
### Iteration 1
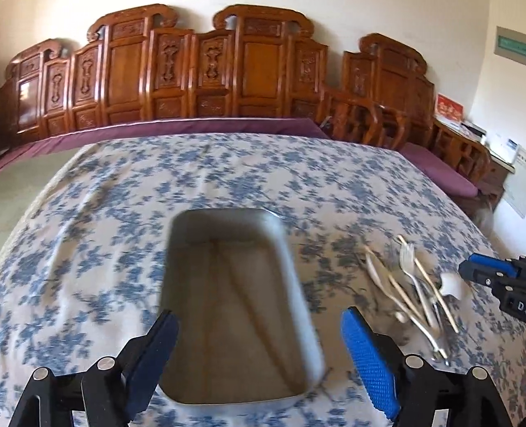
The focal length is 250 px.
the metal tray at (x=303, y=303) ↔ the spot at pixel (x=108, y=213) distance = 0.324 metres

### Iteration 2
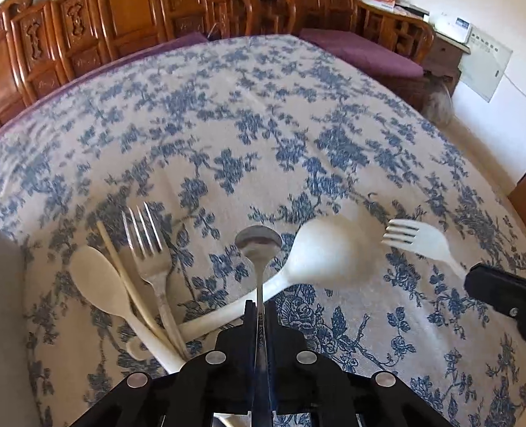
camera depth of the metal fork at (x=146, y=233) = 0.181 metres
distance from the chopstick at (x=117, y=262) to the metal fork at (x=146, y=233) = 0.033 metres

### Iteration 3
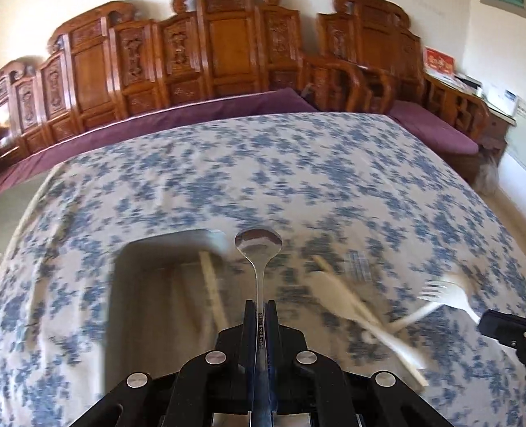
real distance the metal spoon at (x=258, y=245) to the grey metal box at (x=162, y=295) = 0.162 metres
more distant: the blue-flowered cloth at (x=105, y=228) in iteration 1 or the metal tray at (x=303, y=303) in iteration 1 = the blue-flowered cloth

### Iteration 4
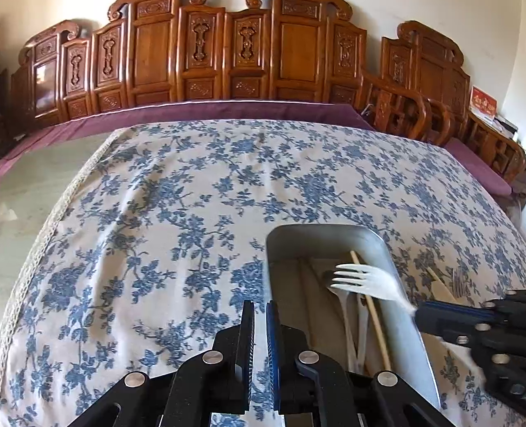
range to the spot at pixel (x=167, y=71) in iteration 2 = 0.380 metres

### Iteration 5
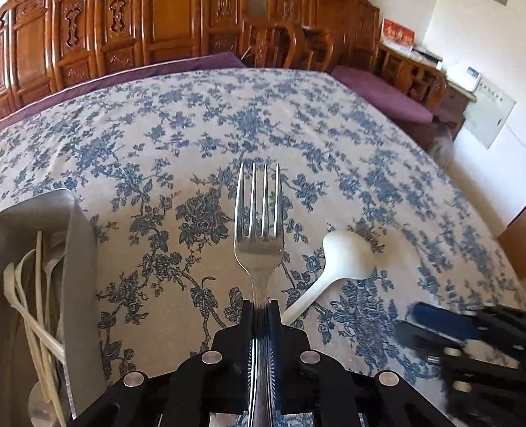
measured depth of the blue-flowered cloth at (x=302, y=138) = 0.353 metres

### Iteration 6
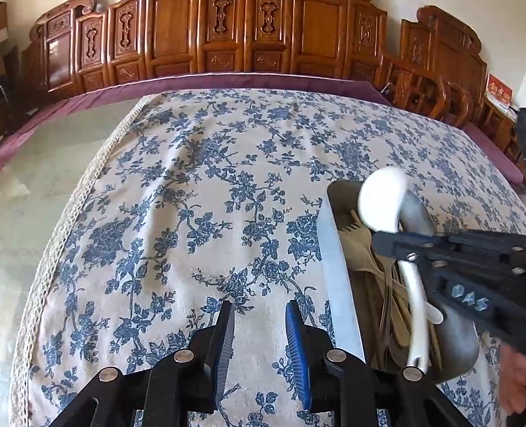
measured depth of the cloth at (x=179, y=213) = 0.286 metres
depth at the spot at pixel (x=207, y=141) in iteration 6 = 0.396 metres
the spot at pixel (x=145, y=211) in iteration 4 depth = 0.327 metres
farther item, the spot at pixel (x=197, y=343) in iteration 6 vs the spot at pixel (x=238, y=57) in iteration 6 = the spot at pixel (x=238, y=57) in iteration 6
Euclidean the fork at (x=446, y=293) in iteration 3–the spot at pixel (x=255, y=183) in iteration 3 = 0.319 metres
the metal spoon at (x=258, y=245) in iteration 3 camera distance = 0.159 metres
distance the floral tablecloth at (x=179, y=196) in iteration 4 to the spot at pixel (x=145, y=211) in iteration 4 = 0.056 metres
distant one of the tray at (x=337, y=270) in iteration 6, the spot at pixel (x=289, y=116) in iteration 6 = the spot at pixel (x=289, y=116) in iteration 6
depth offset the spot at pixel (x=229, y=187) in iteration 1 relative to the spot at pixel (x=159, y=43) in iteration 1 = -0.579 metres
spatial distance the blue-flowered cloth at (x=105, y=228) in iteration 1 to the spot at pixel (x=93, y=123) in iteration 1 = 1.179 metres
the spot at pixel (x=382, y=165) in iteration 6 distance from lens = 0.388 metres
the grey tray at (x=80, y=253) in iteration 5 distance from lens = 0.157 metres
